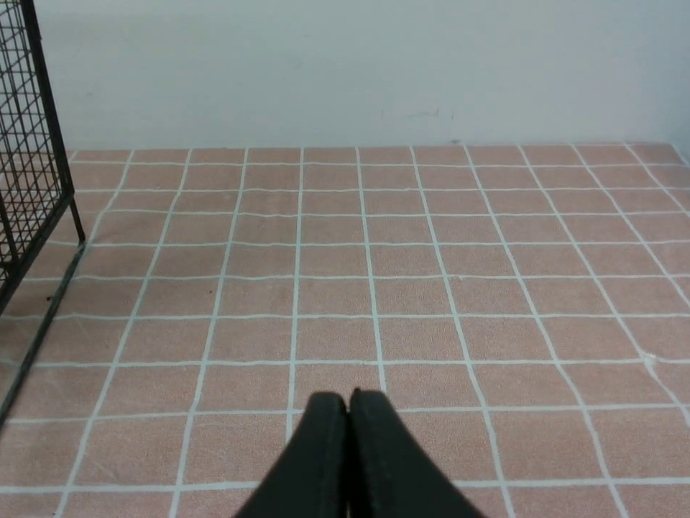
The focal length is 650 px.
Ranking the spot at pixel x=172, y=88 and the spot at pixel x=301, y=393 by distance from the camera, which comes out farther?
The spot at pixel x=172, y=88
Which one's nearer, the spot at pixel x=221, y=424 or the spot at pixel x=52, y=237?
The spot at pixel x=221, y=424
Let me know the depth of the spot at pixel x=201, y=25. Round it. Write numbers in words.
Fifty-three centimetres
If I'm looking through this camera, how far away is the spot at pixel x=394, y=358? Round it. Write numbers in words.
Thirty-six centimetres
